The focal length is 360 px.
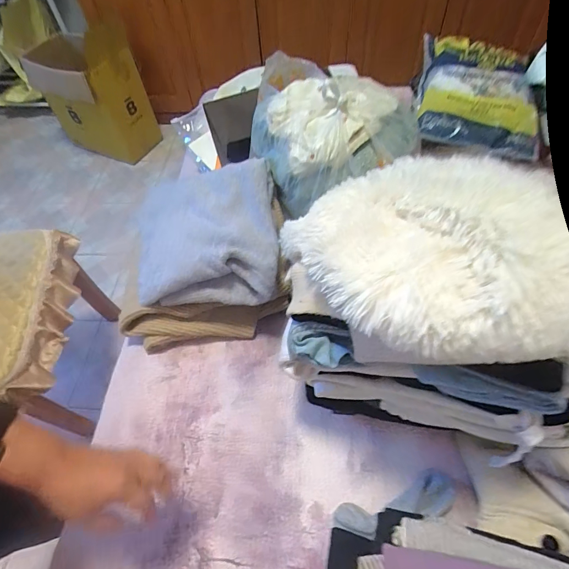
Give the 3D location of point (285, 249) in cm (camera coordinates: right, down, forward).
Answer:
(0.2, -4.8, 49.1)

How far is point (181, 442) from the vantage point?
1.895 feet

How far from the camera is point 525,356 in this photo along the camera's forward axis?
0.999ft

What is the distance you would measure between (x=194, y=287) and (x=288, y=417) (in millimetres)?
266

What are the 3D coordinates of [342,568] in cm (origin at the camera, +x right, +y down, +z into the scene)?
(7.7, 37.7, 48.3)

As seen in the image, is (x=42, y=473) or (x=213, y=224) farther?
(x=213, y=224)

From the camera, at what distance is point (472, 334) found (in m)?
0.299

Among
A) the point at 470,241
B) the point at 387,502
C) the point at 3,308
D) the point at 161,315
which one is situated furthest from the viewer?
the point at 3,308

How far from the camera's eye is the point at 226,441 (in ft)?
1.890

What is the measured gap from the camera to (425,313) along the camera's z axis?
0.305 meters

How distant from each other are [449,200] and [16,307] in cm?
86.5

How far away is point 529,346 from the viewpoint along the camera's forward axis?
297 millimetres

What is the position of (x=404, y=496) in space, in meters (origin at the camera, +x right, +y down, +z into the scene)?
(0.173, 0.308, 0.531)

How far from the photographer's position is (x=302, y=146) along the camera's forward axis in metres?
0.607

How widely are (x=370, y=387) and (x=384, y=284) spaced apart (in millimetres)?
237

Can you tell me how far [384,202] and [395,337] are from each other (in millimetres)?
153

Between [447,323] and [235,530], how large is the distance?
430 millimetres

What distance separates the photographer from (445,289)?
31.2cm

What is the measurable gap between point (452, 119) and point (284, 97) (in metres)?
0.388

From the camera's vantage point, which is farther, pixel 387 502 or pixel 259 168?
pixel 259 168

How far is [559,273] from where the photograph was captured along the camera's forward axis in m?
0.293

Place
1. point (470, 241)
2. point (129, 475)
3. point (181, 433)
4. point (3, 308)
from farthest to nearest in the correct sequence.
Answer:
point (3, 308)
point (181, 433)
point (129, 475)
point (470, 241)

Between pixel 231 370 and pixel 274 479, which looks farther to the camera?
pixel 231 370
